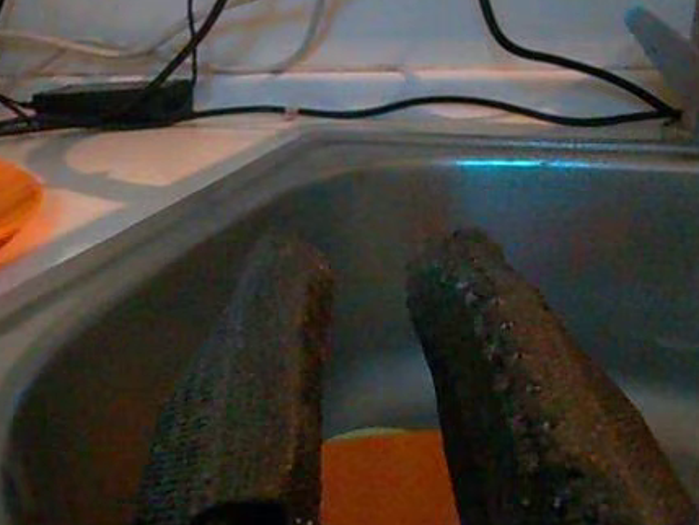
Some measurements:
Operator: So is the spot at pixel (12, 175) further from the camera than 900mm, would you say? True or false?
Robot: false
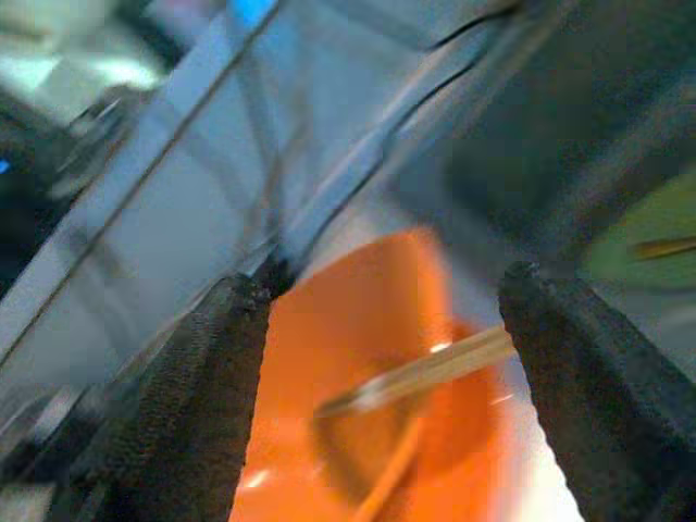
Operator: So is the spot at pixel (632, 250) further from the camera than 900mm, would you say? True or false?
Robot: false
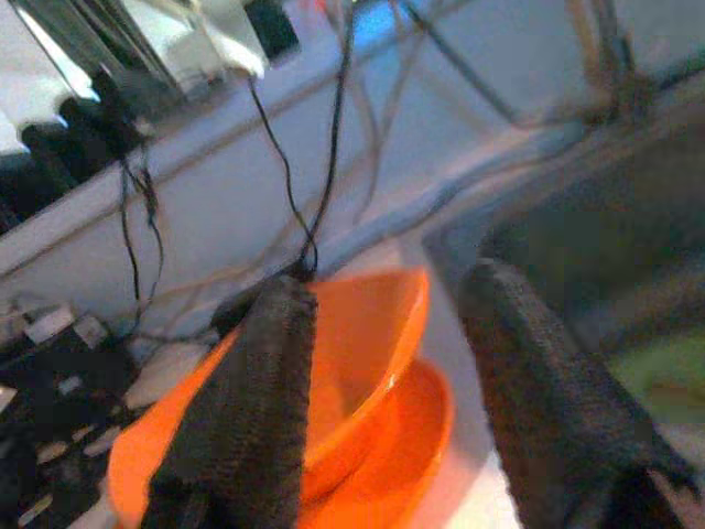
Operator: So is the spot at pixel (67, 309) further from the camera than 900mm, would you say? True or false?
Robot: false
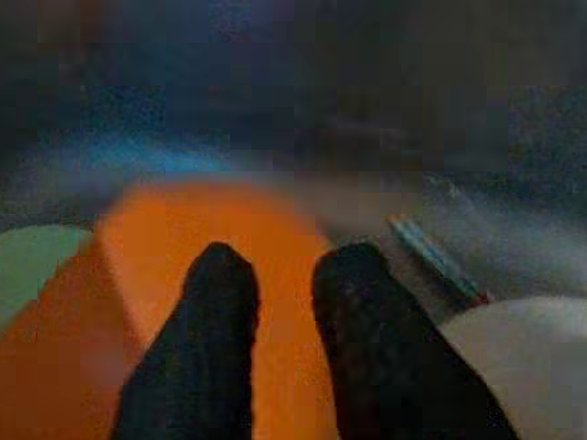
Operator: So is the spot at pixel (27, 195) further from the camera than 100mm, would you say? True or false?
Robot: true
